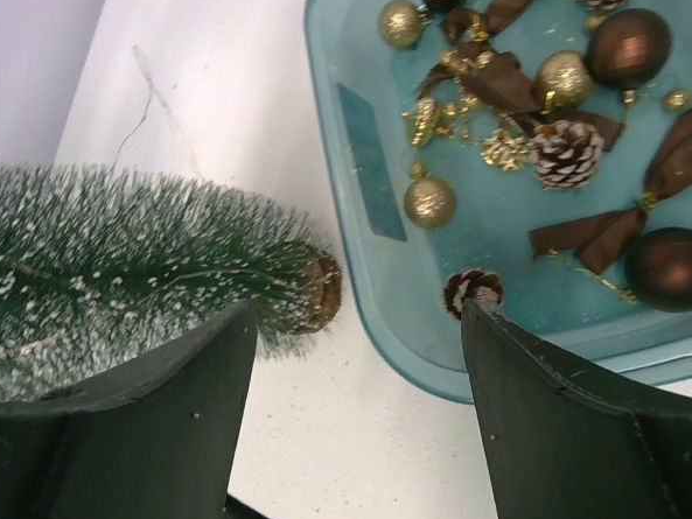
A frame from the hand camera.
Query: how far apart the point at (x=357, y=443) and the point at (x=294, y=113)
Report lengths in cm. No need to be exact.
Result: 31 centimeters
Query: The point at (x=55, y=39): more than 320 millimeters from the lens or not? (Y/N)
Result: Y
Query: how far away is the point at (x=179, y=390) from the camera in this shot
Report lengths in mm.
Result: 89 millimeters
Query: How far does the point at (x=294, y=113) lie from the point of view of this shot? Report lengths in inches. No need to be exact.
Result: 18 inches
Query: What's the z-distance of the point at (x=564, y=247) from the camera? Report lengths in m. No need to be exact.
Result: 0.30 meters
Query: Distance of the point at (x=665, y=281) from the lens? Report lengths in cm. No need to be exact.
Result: 23 centimeters
